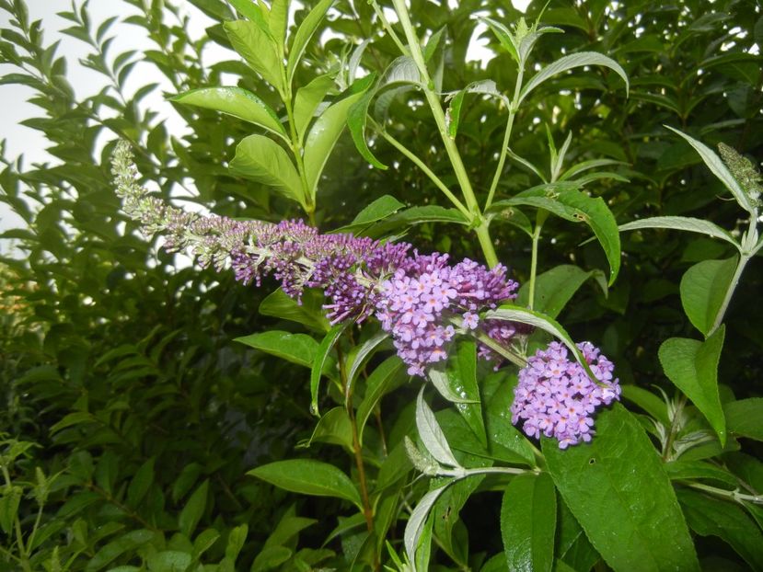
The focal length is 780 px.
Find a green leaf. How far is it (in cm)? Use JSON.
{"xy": [329, 132], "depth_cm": 31.6}
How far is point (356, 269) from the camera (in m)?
0.283
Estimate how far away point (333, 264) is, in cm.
28.0
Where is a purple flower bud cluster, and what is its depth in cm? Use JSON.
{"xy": [336, 270], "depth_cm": 28.0}
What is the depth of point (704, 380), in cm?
26.5
